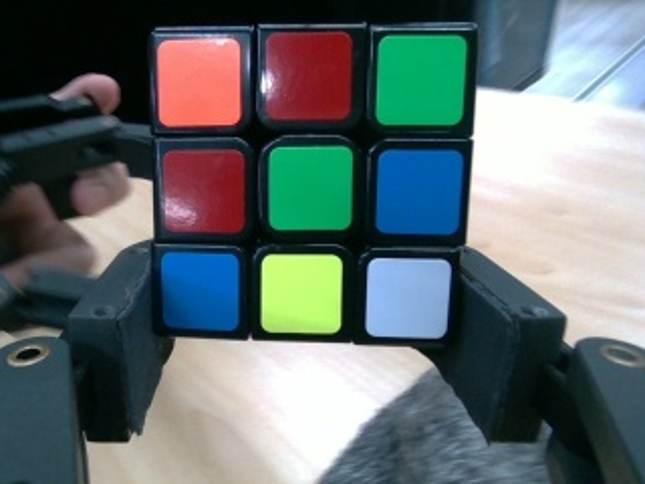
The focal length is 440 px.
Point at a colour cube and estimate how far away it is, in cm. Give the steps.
Pixel: (315, 115)
Endpoints: (156, 184), (468, 184)
Apparent size = 468 - 156 = 312 px
Real size: about 5.6 cm
Depth = focal length * real size / apparent size = 440 * 5.6 / 312 = 7.9 cm
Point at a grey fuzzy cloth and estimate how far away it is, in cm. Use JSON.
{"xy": [418, 444], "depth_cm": 16.4}
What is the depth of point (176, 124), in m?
0.08
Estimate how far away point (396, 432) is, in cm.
19.8
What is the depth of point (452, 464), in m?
0.15
